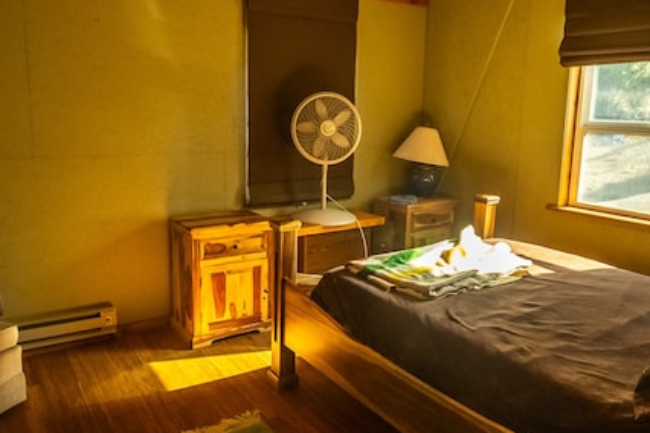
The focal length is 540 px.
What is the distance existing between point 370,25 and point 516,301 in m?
2.43

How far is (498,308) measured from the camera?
1990mm

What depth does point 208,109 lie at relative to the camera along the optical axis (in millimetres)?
3215

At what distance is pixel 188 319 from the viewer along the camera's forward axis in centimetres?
304

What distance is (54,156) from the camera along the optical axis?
2786mm

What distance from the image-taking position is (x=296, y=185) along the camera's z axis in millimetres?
3601

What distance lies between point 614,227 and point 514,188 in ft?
2.24

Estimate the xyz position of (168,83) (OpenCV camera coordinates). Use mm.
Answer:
(-895, -765, 3058)

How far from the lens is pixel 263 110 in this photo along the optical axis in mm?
3379

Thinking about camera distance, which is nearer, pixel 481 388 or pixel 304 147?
pixel 481 388

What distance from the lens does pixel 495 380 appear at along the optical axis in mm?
1625

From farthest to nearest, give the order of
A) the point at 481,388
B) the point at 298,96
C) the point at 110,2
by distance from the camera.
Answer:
the point at 298,96 > the point at 110,2 > the point at 481,388

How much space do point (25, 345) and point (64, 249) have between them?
1.73 ft

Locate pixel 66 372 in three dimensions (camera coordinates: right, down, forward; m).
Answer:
(-1.29, 0.78, 2.69)

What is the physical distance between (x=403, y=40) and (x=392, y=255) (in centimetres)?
211

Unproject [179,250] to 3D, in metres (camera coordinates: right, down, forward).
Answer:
(-0.85, 0.20, 3.12)

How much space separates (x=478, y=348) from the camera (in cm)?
171

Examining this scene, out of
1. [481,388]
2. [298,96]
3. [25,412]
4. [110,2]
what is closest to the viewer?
[481,388]

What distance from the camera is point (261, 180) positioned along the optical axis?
3.45 metres

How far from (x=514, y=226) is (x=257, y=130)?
182 centimetres

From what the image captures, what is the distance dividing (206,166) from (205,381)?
1281mm

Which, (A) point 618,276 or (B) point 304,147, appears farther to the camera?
(B) point 304,147

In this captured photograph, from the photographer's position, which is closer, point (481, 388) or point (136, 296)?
point (481, 388)
